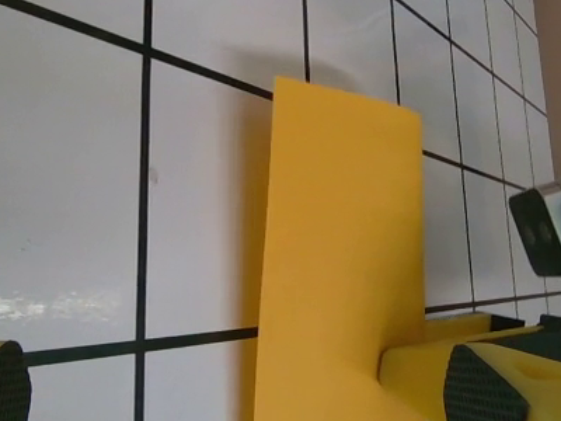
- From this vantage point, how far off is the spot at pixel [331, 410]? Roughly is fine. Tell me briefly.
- Close to 9 inches.
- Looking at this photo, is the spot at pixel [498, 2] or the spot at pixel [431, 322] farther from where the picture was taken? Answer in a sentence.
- It would be the spot at pixel [498, 2].
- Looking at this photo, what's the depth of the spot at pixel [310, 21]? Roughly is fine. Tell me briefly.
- 11 inches from the camera.
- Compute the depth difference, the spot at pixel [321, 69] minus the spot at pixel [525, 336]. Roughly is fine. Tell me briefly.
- Around 3 inches deeper.
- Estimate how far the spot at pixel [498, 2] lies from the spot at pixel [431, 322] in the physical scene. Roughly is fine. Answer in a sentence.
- I get 16 inches.
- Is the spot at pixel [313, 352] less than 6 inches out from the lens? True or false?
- false
